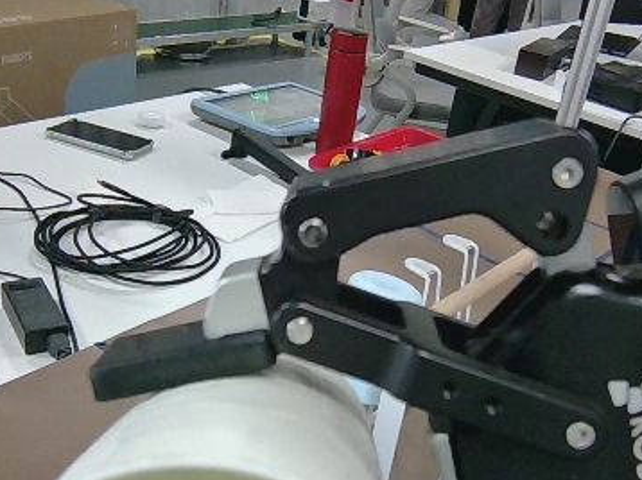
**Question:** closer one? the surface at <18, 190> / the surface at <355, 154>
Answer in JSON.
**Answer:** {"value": "surface at <18, 190>"}

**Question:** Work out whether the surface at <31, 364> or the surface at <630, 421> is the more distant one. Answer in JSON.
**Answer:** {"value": "surface at <31, 364>"}

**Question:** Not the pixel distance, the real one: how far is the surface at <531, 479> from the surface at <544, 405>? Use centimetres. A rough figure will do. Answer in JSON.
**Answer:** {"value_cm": 2}

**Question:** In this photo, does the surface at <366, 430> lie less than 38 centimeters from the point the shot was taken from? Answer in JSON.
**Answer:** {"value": true}

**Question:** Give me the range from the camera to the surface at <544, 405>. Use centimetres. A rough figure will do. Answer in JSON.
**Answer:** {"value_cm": 15}

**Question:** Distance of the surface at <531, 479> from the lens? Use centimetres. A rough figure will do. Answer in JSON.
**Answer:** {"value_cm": 16}

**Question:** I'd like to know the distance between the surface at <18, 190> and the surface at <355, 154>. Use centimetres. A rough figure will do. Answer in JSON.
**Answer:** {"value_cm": 52}

